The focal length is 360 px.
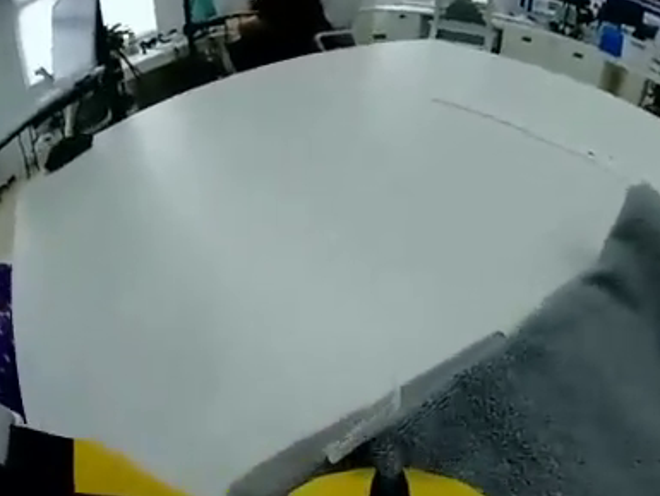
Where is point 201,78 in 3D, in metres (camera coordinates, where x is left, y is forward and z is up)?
(0.749, 1.819, 0.977)

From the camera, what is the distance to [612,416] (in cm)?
11.9

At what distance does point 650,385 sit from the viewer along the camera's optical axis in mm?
125

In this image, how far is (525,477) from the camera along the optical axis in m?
0.110

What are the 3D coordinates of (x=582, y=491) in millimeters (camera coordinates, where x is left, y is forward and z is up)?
(-104, 99, -100)

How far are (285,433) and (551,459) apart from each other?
11.9cm

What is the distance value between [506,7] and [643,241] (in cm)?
684.8

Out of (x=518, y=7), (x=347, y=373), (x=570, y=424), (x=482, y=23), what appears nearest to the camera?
(x=570, y=424)

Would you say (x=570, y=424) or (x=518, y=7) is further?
(x=518, y=7)

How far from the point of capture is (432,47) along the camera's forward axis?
0.916m

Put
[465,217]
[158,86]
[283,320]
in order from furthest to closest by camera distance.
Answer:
[158,86]
[465,217]
[283,320]

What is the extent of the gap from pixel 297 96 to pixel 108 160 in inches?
11.56

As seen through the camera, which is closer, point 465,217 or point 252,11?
point 465,217

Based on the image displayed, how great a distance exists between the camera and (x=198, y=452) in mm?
142

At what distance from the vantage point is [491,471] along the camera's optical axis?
11.6cm

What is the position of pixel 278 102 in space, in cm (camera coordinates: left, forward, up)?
(8.2, 51.5, 22.1)

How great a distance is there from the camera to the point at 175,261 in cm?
24.8

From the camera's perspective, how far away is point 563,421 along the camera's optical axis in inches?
4.80

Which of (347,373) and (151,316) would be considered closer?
(347,373)

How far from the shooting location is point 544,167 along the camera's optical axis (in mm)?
329

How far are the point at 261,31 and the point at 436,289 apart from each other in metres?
2.216

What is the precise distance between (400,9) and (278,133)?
3.092 meters

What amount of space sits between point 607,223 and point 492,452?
0.247m
